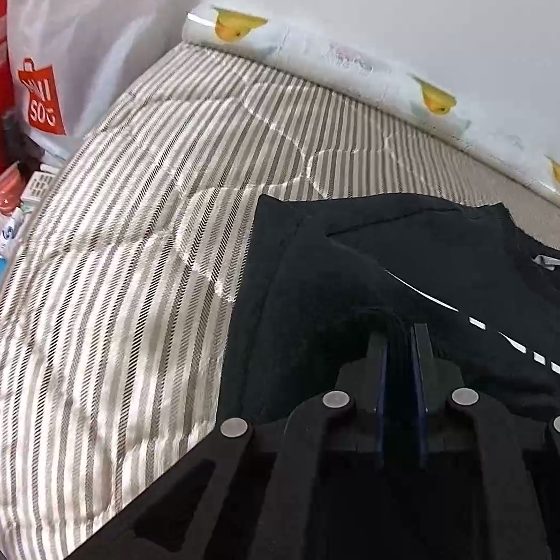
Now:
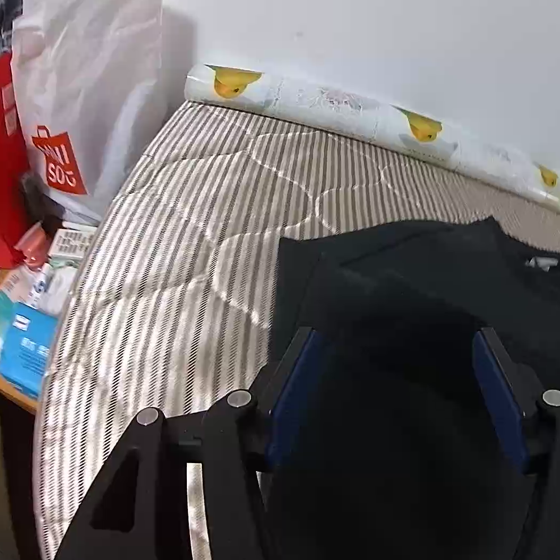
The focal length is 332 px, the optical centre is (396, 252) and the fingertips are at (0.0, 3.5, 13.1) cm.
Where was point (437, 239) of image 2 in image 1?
[439, 219]
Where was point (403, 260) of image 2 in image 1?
[399, 238]
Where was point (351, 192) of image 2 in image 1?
[350, 156]
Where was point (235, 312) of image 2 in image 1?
[196, 278]
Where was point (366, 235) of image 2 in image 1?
[361, 204]
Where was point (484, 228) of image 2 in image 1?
[493, 214]
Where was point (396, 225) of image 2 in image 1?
[397, 198]
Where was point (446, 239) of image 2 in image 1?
[449, 221]
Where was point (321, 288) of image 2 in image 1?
[299, 259]
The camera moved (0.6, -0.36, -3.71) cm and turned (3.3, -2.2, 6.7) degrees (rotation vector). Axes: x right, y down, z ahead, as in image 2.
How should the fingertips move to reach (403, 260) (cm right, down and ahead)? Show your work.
Match in image 1: (399, 238)
Lens distortion: small
With the camera's turn undone = (399, 238) rotated by (-3.3, 2.2, -6.7) degrees = (411, 256)
Parallax in x = 411 - 403 = 8 px, too small to triangulate
Estimated depth ~ 26.1 cm
Right of the camera = (x - centre x) * depth / focal length = (403 - 396) * 26.1 / 332 = 0.6 cm
Down from the camera = (y - centre y) * depth / focal length = (260 - 252) * 26.1 / 332 = 0.6 cm
From the fingertips = (right, down, depth) - fingertips = (0.6, 0.6, 26.1) - (0.0, 3.5, 13.1) = (0.6, -2.9, 13.0) cm
If I closed now, would that point be between the fingertips? no
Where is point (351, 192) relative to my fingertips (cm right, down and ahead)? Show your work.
Match in image 1: (350, 156)
Lens distortion: too large to triangulate
Estimated depth ~ 31.3 cm
Right of the camera = (x - centre x) * depth / focal length = (351 - 396) * 31.3 / 332 = -4.2 cm
Down from the camera = (y - centre y) * depth / focal length = (192 - 252) * 31.3 / 332 = -5.7 cm
From the fingertips = (right, down, depth) - fingertips = (-4.2, -5.7, 31.3) - (0.0, 3.5, 13.1) = (-4.2, -9.2, 18.2) cm
If I closed now, would that point be between the fingertips? no
